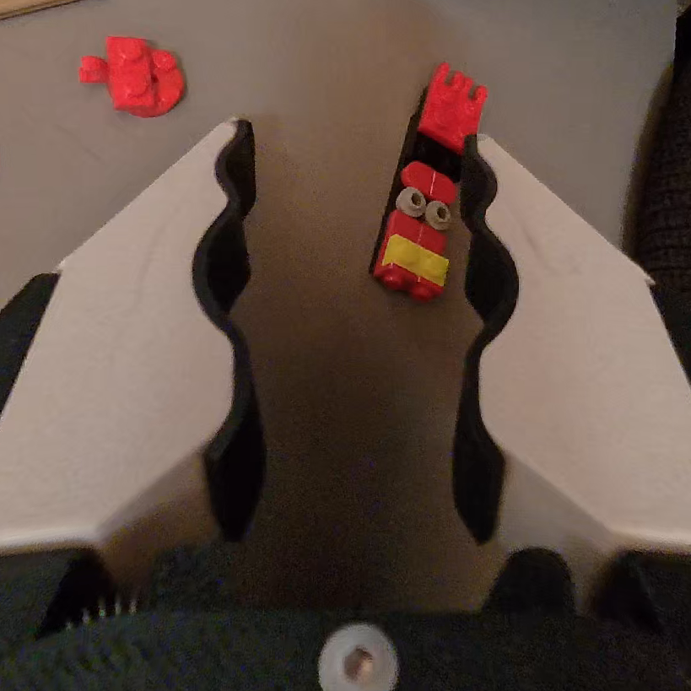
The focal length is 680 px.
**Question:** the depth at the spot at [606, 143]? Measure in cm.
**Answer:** I'd estimate 21.7 centimetres.

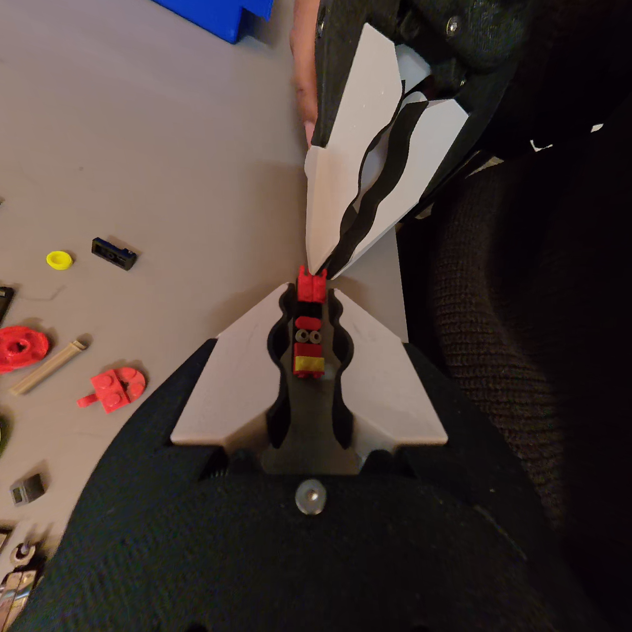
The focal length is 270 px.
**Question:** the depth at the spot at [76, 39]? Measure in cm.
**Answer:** I'd estimate 14.6 centimetres.

